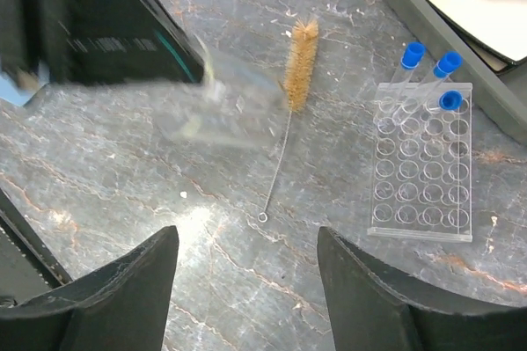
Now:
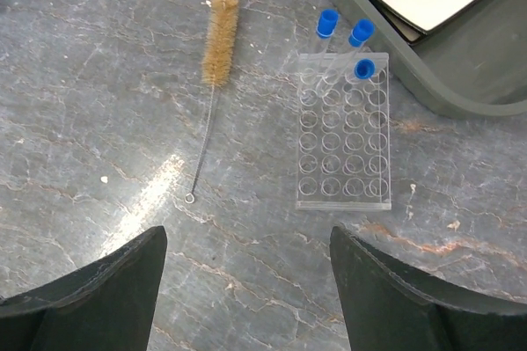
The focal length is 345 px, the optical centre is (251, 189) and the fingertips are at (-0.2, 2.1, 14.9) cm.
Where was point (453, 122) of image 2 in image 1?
out of view
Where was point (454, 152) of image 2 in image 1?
out of view
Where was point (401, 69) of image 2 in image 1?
[485, 99]
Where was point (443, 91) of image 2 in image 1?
out of view
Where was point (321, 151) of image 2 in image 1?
[396, 179]
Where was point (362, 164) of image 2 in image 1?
[440, 193]
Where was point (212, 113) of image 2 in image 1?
[289, 137]
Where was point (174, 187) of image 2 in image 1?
[248, 206]
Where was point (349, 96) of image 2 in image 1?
[427, 124]
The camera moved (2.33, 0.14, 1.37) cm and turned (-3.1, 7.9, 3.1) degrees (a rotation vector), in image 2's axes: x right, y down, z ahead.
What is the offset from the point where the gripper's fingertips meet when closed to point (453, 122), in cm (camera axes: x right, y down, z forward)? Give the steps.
Same point in image 1: out of view, so can't triangulate
Depth: about 31.0 cm
Right of the camera: about 18.3 cm
Down from the camera: about -6.0 cm
From the fingertips = (right, down, depth) - fingertips = (18.3, -6.0, 31.0) - (-0.2, 2.1, 14.9) = (18.5, -8.1, 16.1) cm
Would the fingertips close on that exact spot? no
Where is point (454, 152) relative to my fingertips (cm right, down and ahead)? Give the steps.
Same point in image 1: out of view, so can't triangulate
Depth: about 30.7 cm
Right of the camera = (x - centre x) * depth / focal length = (454 - 251) * 30.7 / 345 = 18.1 cm
Down from the camera = (y - centre y) * depth / focal length = (152 - 189) * 30.7 / 345 = -3.3 cm
From the fingertips = (right, down, depth) - fingertips = (18.1, -3.3, 30.7) - (-0.2, 2.1, 14.9) = (18.3, -5.4, 15.8) cm
Would the fingertips close on that exact spot? no
